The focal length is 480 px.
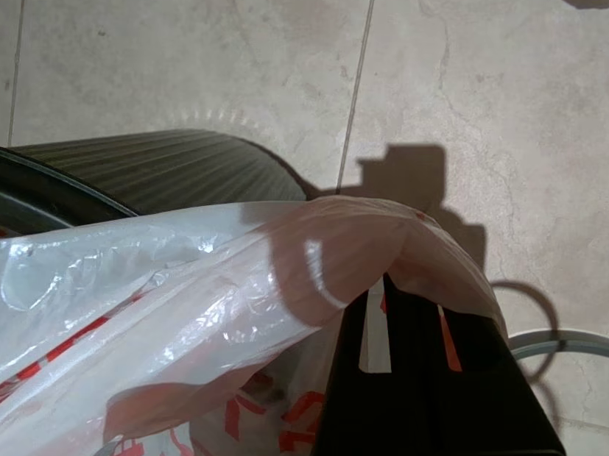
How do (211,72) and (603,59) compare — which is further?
(211,72)

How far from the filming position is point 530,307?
0.37 metres

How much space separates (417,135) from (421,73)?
51mm

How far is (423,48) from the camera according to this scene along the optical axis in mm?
385

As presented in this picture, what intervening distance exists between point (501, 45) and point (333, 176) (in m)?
0.17

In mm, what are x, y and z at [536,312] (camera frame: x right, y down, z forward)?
(192, 70, 372)

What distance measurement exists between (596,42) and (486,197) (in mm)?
148

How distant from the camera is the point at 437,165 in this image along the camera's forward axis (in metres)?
0.39

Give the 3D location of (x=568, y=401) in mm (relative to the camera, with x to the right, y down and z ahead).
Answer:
(222, 147, 370)

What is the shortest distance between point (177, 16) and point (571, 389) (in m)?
0.47

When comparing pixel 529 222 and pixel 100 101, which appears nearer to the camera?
pixel 529 222

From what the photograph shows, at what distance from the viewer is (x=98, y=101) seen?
455 mm

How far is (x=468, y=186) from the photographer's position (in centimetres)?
38.0

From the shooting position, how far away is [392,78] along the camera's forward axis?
1.285 feet

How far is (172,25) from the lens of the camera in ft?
1.43

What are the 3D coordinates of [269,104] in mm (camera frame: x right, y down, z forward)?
(-29, -106, 418)

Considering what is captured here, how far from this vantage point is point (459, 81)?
1.241 ft

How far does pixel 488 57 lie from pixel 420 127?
78 millimetres

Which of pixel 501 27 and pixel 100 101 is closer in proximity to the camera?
pixel 501 27

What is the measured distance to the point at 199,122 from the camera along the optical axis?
43.4 cm

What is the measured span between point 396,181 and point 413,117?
54mm
